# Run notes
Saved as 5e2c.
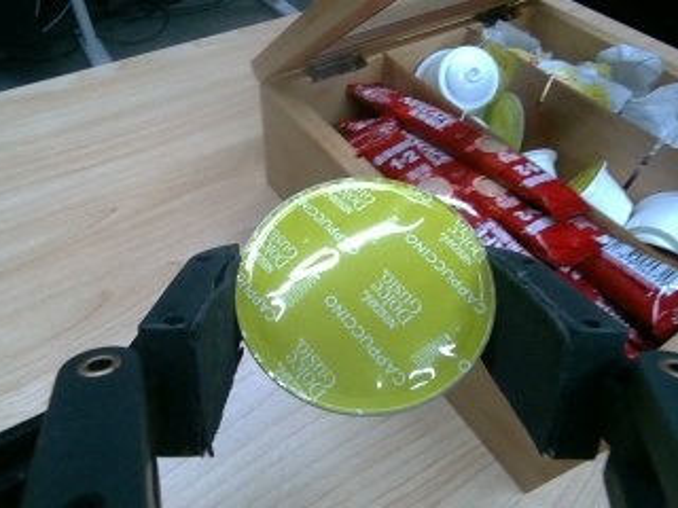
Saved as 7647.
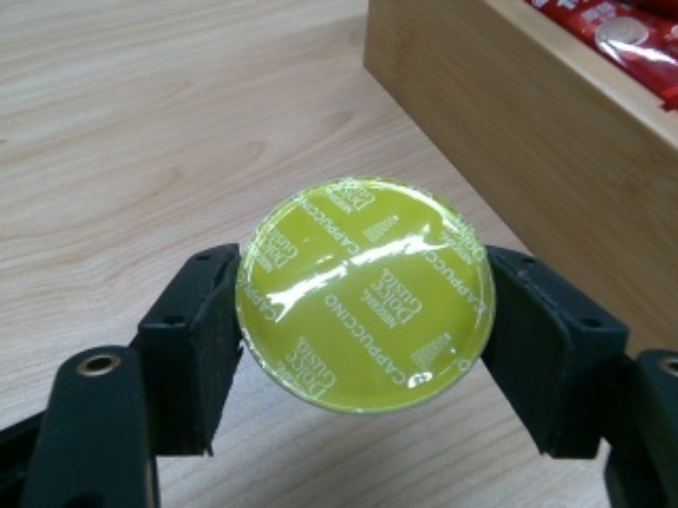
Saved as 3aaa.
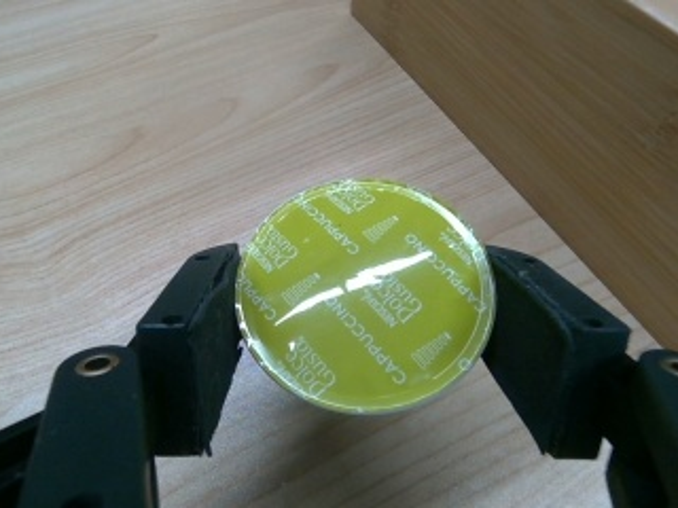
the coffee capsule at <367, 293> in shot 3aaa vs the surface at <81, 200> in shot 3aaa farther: The surface at <81, 200> in shot 3aaa.
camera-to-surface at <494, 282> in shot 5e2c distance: 9 centimetres.
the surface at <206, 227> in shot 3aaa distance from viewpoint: 17 centimetres.
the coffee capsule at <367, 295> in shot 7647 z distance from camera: 8 centimetres.
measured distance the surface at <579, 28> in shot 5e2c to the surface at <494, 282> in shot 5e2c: 31 centimetres.
